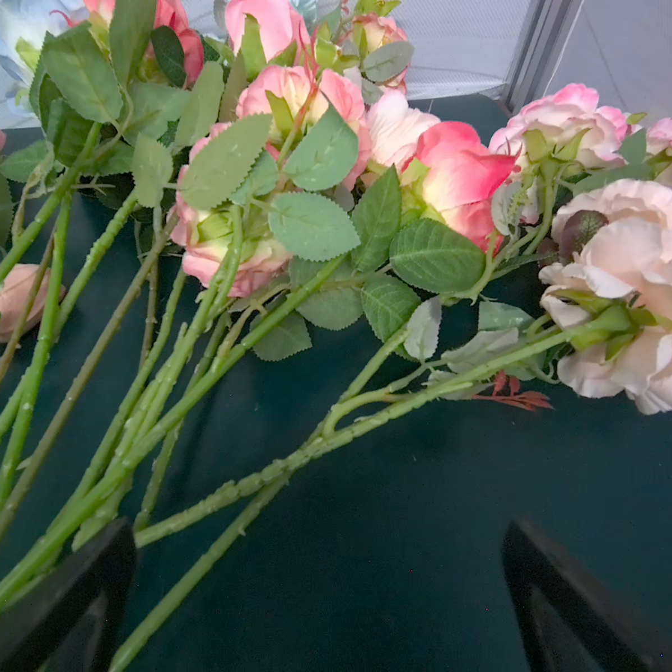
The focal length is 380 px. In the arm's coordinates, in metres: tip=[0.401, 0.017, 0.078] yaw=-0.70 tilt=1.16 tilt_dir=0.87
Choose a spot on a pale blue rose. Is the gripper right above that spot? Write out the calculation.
Pale blue rose: at (15, 26)
Spot straight below the gripper: (314, 578)
Offset right in the image ≈ -0.187 m
Offset up in the image ≈ 0.265 m
Image right, in the arm's axes = (cos(yaw), sin(yaw)) = (cos(-0.70), sin(-0.70)) = (0.765, -0.644)
Image up, in the arm's axes = (-sin(yaw), cos(yaw)) = (0.644, 0.765)
Move = offset right × image right + offset up × image up = -0.187 × (0.765, -0.644) + 0.265 × (0.644, 0.765) = (0.028, 0.323) m
New position = tip + move = (0.401, 0.017) + (0.028, 0.323) = (0.429, 0.340) m
Length of the move = √(0.028² + 0.323²) = 0.324 m
Lined up (within 0.02 m)? 0.324 ≥ 0.02, so no
